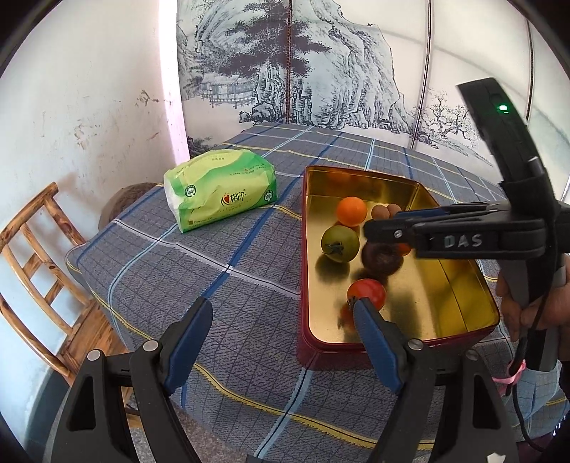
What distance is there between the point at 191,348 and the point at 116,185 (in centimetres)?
91.1

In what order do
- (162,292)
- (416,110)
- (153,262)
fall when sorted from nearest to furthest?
1. (162,292)
2. (153,262)
3. (416,110)

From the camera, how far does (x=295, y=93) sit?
671 mm

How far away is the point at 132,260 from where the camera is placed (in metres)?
0.207

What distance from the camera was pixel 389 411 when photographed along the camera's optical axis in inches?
4.40

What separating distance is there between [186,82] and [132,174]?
0.461m

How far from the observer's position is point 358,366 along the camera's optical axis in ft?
0.431

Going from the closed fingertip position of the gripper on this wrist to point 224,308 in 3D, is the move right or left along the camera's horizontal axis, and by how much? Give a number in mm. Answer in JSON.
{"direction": "left", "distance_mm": 49}

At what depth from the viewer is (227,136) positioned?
2.799ft

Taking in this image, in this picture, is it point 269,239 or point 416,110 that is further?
point 416,110

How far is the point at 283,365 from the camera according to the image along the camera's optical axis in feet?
0.469

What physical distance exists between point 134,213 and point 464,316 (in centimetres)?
44.5

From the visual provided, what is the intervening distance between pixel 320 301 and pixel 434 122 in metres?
0.824

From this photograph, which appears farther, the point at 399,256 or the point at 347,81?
the point at 347,81

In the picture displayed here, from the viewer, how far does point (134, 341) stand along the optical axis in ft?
0.507

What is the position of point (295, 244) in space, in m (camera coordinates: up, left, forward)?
(-0.003, -0.013, 0.236)

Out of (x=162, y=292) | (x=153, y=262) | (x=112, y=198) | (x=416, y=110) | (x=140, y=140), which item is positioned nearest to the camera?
(x=162, y=292)

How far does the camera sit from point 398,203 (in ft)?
0.984

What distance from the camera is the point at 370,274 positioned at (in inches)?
8.18

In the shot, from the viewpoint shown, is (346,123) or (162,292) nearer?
(162,292)

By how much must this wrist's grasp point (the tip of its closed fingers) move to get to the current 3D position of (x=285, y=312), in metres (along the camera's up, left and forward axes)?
(-0.024, -0.002, 0.046)

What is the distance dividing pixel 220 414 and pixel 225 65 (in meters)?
0.973

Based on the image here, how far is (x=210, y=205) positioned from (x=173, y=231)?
0.060 meters

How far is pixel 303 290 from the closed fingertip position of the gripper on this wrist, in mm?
15

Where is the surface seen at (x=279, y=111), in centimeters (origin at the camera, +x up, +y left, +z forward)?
(49.7, 1.4, 73.4)

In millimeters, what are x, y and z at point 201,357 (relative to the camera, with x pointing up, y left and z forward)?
(-89, 63, 144)

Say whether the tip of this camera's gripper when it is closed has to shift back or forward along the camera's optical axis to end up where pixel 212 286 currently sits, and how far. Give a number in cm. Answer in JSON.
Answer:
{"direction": "forward", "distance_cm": 6.0}
